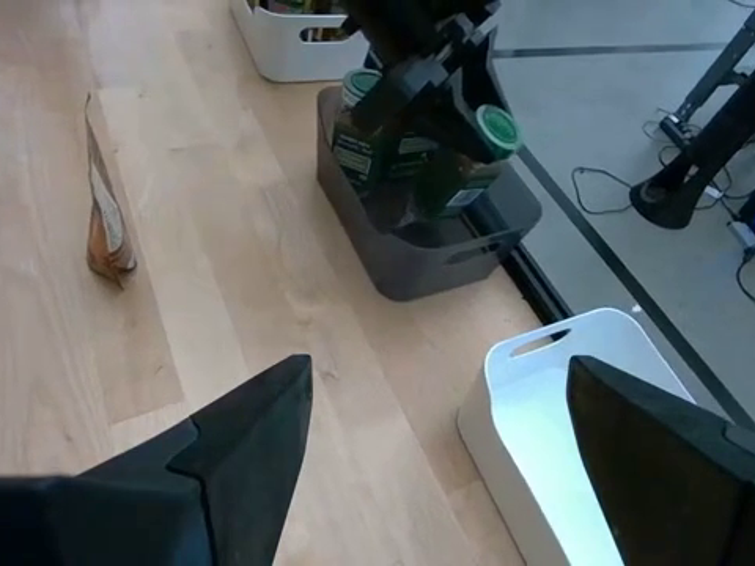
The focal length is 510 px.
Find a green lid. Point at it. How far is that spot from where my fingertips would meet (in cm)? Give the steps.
Where the fingertips would meet: pixel (440, 372), depth ≈ 10.9 cm
Green lid: pixel (494, 120), depth ≈ 39.1 cm
Forward = object depth − fingertip depth = 39.1 − 10.9 = 28.2 cm
Right of the fingertips ≈ 6.9 cm
Down from the fingertips ≈ -14.6 cm
Total distance = √(forward² + right² + down²) = √(28.2² + 6.9² + (-14.6)²) = 32.5 cm
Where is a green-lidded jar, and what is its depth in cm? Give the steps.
Position in the image: (456, 180)
Edge pixels: (418, 217), (512, 117)
Apparent size = √((512 − 418)² + (217 − 117)²) = 137 px
Physical size ≈ 11.6 cm
Distance from the camera = focal length × physical size / apparent size = 510 × 11.6 / 137 = 43.2 cm
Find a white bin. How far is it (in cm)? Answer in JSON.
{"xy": [291, 60], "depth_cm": 55.1}
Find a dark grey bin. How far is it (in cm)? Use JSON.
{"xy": [422, 258], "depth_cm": 39.2}
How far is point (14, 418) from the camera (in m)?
0.314
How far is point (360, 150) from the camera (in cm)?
43.6
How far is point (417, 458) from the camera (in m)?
0.360
